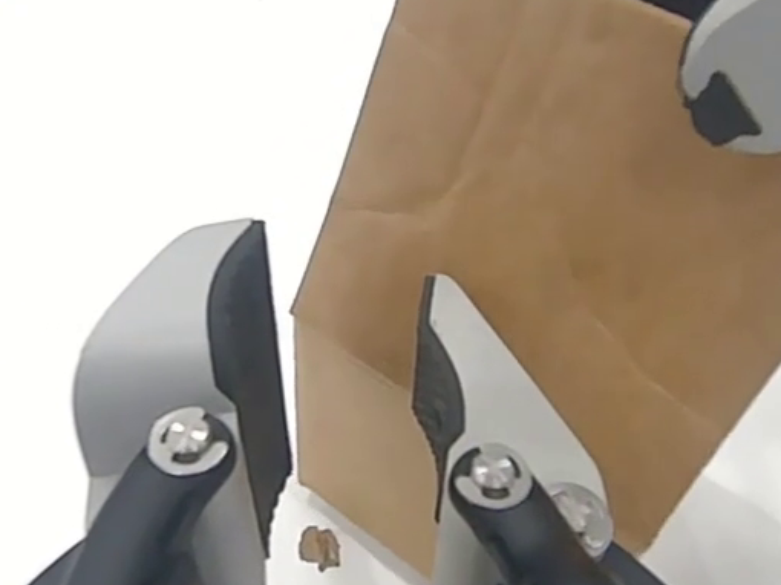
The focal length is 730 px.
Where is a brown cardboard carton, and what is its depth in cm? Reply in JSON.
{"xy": [529, 160], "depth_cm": 12.1}
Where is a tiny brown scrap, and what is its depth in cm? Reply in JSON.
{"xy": [317, 547], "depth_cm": 20.9}
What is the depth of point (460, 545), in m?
0.088
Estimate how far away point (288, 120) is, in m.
0.340
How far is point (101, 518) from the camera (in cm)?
8.2
